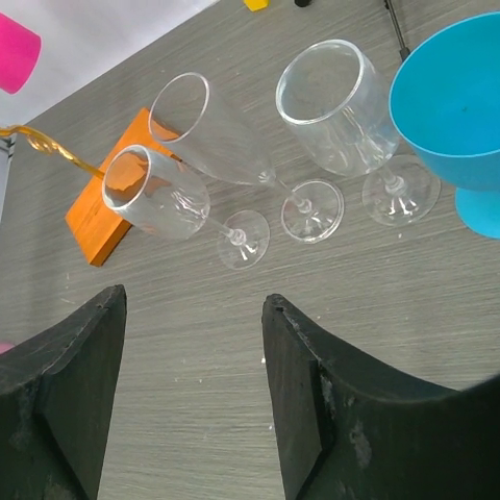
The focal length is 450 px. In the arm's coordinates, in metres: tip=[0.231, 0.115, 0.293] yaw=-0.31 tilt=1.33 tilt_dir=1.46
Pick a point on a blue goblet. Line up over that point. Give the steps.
Blue goblet: at (484, 85)
Where the gripper would land: (423, 377)
Error right in the image ~ 0.092 m
Error up in the image ~ 0.163 m
Image right, in the arm's axes = (cos(yaw), sin(yaw)) = (cos(-0.31), sin(-0.31)) = (0.952, -0.305)
Image up, in the arm's axes = (-sin(yaw), cos(yaw)) = (0.305, 0.952)
Move = error right * image right + error up * image up = 0.092 * (0.952, -0.305) + 0.163 * (0.305, 0.952) = (0.137, 0.127) m
Goal = tip + move = (0.231, 0.115) + (0.137, 0.127) = (0.368, 0.242) m
Distance to move = sqrt(0.137**2 + 0.127**2) = 0.187 m
Already lined up (within 0.02 m)? 0.187 >= 0.02, so no
